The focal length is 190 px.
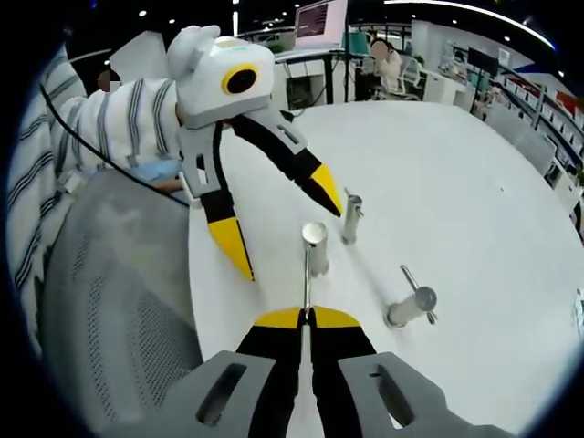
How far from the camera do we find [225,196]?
0.132 m

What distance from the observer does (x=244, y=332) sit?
159mm

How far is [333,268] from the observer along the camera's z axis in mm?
195

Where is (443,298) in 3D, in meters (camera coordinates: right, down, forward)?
(0.154, 0.082, 0.155)

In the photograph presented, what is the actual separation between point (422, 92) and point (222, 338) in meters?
3.801

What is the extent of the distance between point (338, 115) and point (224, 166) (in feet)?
1.035

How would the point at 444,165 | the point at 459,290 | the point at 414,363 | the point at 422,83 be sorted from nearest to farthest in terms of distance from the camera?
the point at 414,363, the point at 459,290, the point at 444,165, the point at 422,83

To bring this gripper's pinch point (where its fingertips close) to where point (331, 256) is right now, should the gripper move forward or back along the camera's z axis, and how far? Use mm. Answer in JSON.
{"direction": "forward", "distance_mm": 78}

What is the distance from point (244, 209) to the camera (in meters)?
0.258

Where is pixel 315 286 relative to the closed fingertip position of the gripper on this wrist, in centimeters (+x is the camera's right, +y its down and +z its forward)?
(1.0, 0.2, 5.8)

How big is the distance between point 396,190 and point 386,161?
0.072 meters

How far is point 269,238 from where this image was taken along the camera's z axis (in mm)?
225

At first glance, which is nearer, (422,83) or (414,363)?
(414,363)

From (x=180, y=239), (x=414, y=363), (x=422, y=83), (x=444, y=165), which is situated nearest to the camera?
(x=414, y=363)

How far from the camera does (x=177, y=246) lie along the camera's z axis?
0.741ft

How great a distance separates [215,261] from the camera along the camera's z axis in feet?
0.690

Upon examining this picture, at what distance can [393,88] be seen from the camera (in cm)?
167.4

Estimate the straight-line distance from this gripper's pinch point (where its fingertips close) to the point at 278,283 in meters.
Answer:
0.070

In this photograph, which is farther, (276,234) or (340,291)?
(276,234)

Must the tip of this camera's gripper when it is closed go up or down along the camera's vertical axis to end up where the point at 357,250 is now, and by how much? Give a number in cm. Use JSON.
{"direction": "up", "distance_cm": 3.1}

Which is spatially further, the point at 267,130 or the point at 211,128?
the point at 267,130

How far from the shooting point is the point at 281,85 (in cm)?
150.0

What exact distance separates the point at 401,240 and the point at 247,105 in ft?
0.699

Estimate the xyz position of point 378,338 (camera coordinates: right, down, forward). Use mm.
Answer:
(70, 107, 144)

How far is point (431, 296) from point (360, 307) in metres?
0.077

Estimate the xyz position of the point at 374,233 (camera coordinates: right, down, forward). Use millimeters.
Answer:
(86, 13, 216)

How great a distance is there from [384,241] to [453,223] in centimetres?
12.1
